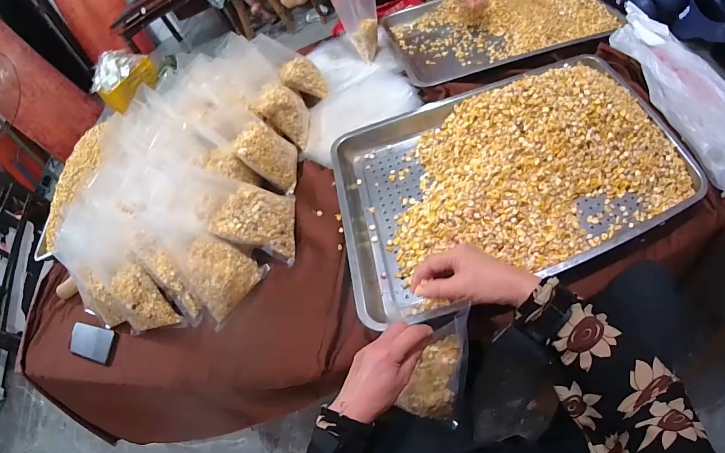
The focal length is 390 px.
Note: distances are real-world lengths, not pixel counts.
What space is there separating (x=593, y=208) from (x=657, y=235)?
12.1 centimetres

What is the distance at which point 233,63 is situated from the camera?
2.451 ft

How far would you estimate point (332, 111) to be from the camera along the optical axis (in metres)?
0.838

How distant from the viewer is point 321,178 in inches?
29.49

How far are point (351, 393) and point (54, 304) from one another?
0.895 meters

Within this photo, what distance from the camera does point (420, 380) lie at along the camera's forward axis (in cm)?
51.6

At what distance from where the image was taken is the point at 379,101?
2.595 ft

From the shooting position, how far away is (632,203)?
1.687 feet

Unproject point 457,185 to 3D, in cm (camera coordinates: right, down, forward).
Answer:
(15.3, -6.2, 60.3)

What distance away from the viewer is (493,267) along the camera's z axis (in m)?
0.387

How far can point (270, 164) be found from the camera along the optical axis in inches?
27.70

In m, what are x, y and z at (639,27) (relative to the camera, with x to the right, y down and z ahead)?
(0.675, -0.430, 0.642)

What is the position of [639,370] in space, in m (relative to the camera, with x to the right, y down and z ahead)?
(0.270, 0.150, 0.285)

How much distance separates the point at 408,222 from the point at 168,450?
1351mm

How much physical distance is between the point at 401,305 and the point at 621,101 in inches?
19.78

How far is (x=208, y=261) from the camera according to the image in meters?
0.602

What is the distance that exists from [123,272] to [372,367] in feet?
1.634
